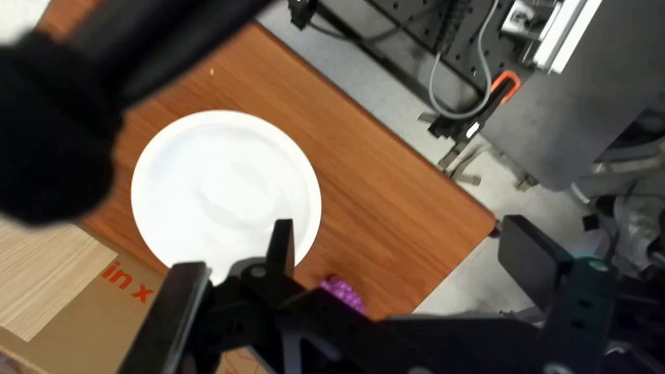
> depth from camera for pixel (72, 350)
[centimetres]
40.4cm
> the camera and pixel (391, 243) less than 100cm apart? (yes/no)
Yes
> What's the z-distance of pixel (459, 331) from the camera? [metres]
0.091m
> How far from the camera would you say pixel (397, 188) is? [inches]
19.2in
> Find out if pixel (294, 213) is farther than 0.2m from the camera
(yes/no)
Yes
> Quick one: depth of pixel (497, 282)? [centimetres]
131.5cm
